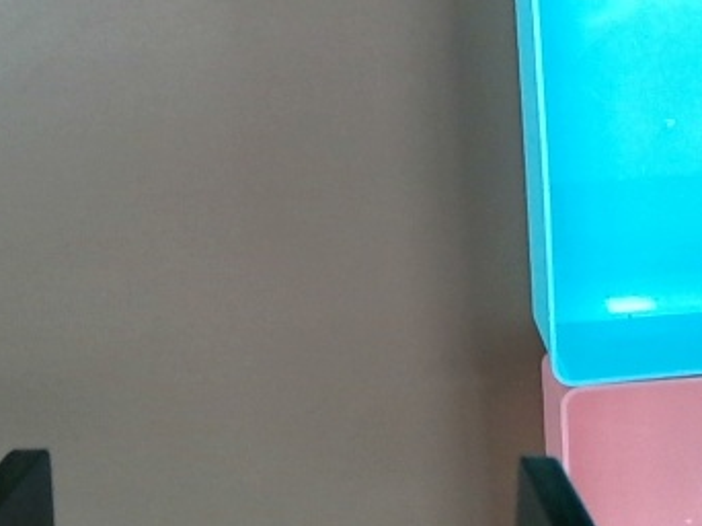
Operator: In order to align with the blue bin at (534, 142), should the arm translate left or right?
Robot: Should be right.
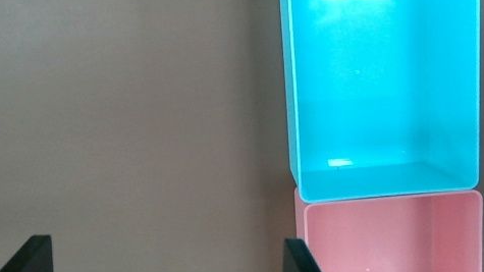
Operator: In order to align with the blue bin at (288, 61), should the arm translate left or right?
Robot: Should be right.
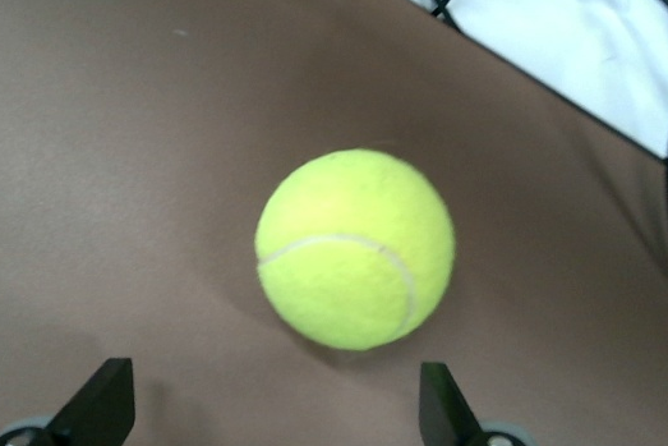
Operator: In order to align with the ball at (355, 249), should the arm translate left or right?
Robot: Should be right.
